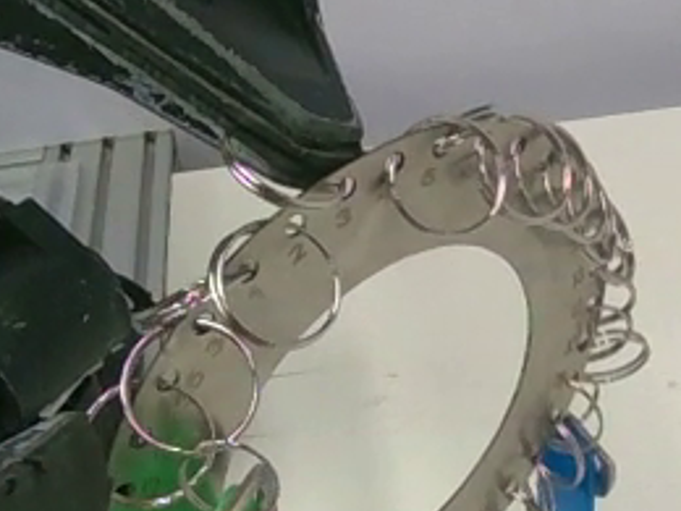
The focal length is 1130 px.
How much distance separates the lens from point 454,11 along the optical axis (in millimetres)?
769

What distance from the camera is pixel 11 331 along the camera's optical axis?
48.0 centimetres

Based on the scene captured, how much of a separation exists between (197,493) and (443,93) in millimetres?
632

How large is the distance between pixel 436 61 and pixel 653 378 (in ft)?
1.024

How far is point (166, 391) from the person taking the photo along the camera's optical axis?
0.200 meters

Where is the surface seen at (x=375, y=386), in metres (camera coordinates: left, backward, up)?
(-0.020, -0.594, -0.069)

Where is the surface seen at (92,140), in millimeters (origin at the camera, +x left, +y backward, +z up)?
(171, -818, 80)

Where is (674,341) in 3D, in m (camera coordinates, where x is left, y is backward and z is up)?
(-0.179, -0.591, -0.046)

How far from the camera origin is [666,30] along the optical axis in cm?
78.6

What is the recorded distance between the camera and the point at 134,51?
0.210 meters

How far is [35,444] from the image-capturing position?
0.426 feet

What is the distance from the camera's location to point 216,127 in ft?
0.702

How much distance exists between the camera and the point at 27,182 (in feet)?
2.588

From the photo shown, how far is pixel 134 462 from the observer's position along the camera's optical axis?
0.201 meters
